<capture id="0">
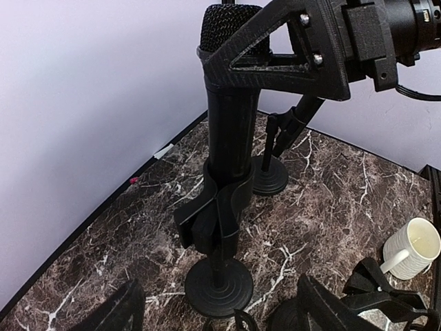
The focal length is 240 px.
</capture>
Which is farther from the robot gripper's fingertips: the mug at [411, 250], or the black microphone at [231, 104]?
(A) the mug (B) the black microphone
(A) the mug
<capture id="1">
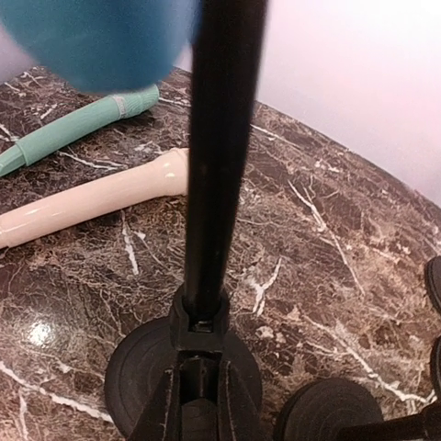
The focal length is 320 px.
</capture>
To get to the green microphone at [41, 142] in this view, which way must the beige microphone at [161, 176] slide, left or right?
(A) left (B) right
(A) left
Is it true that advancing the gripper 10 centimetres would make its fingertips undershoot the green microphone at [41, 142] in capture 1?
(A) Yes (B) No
(A) Yes
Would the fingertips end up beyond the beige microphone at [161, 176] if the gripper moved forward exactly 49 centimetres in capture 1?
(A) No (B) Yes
(B) Yes
